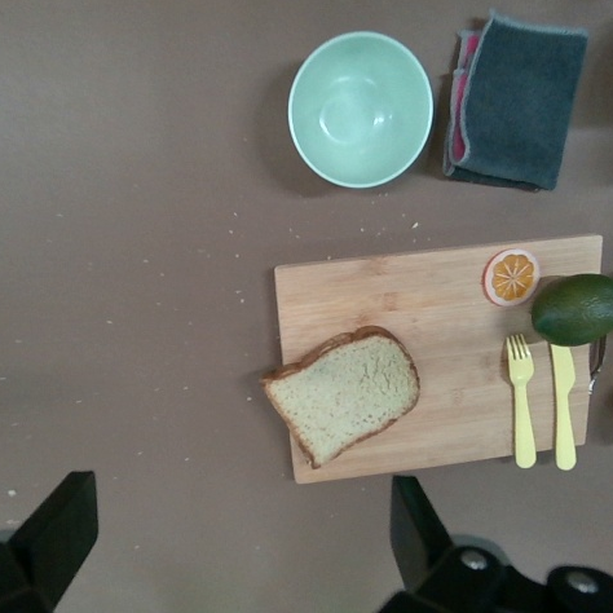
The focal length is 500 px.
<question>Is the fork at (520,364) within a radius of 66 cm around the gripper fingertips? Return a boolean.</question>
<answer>true</answer>
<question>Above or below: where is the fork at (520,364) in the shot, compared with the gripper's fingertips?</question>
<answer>In the shot, the fork at (520,364) is above the gripper's fingertips.</answer>
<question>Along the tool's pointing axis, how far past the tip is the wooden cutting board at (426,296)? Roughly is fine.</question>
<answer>Approximately 34 cm.</answer>
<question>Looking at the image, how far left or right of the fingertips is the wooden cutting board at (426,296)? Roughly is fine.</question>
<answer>Best guess: 16 cm right.</answer>
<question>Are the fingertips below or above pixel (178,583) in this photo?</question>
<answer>In the photo, the fingertips are above pixel (178,583).</answer>
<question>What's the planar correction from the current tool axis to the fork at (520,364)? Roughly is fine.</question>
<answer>It's 26 cm right and 4 cm down.</answer>
